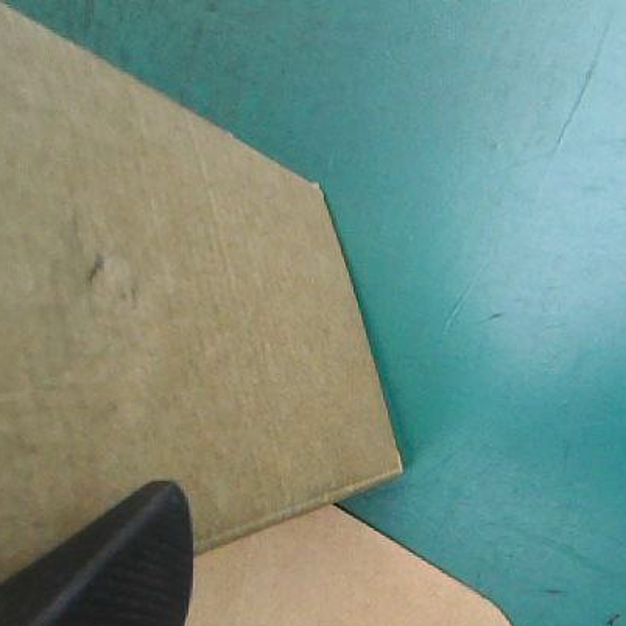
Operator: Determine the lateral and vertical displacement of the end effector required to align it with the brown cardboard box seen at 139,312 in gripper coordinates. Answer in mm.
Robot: left: 54 mm; up: 26 mm
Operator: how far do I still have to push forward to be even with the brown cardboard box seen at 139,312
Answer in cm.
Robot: approximately 3.6 cm
